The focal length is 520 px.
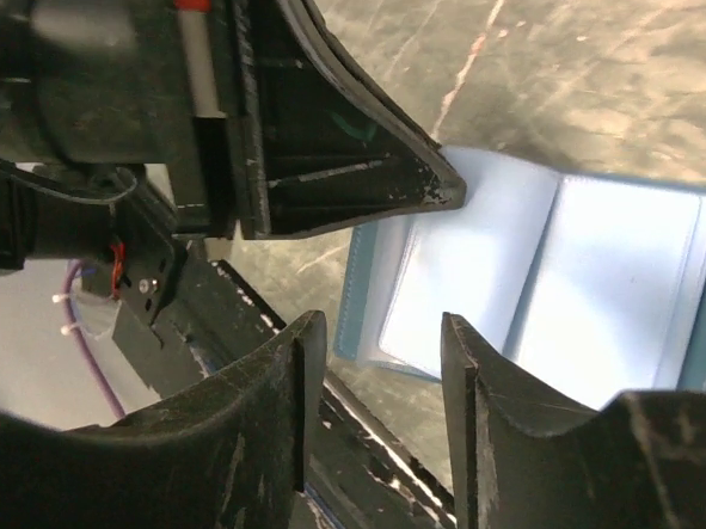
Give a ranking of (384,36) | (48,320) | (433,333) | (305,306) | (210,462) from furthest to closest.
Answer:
(48,320)
(305,306)
(384,36)
(433,333)
(210,462)

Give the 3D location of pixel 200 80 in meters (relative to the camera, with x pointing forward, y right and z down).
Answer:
(0.145, -0.041, -0.050)

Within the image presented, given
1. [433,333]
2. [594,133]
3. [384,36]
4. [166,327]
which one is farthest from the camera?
[166,327]

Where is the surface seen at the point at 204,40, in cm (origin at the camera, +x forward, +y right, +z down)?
(13.9, -3.8, -5.9)

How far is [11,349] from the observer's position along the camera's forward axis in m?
0.586

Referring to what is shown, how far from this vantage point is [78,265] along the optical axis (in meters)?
0.481

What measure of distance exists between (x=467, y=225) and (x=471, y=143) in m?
0.046

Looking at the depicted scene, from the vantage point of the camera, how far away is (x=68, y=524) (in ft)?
0.143

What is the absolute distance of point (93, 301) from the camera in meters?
0.459

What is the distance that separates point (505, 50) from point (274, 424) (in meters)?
0.199

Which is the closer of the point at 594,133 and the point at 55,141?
the point at 55,141

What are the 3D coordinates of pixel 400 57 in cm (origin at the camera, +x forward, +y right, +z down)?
(26.1, 2.5, -10.5)

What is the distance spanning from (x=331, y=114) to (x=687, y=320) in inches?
5.69

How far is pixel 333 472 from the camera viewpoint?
0.964ft

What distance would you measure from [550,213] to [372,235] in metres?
0.084

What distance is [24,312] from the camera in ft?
1.844

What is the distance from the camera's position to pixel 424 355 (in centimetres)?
23.4

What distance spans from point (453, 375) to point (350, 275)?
0.156 m

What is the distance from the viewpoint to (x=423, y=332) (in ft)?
0.764

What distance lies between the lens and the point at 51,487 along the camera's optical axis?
0.042 meters

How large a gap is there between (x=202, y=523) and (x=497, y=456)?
0.036 meters

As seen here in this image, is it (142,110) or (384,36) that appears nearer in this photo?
(142,110)

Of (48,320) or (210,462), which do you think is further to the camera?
(48,320)
